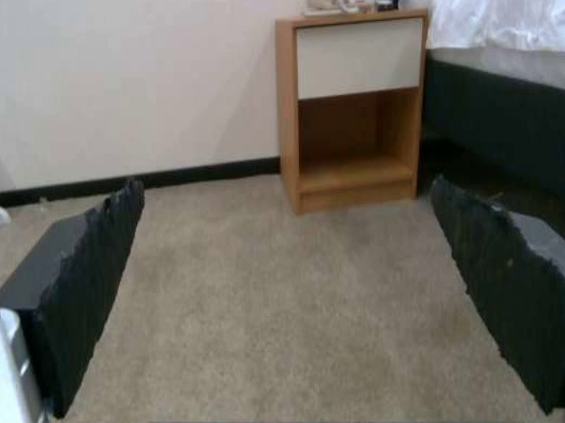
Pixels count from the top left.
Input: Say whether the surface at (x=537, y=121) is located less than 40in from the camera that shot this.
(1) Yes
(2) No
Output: (1)
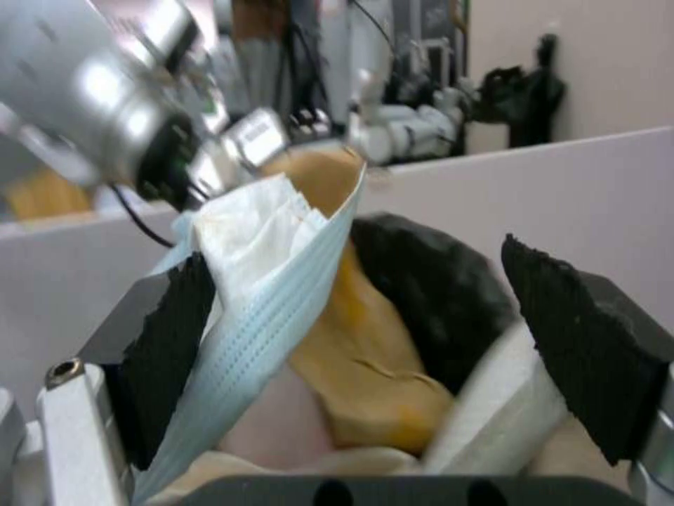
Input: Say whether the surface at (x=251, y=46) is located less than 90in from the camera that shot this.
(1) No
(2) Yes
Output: (2)
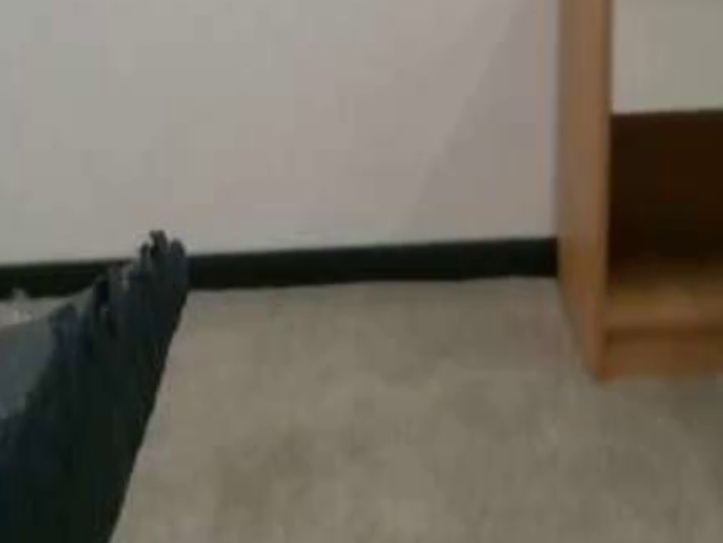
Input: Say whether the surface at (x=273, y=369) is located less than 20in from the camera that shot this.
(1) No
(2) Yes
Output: (1)
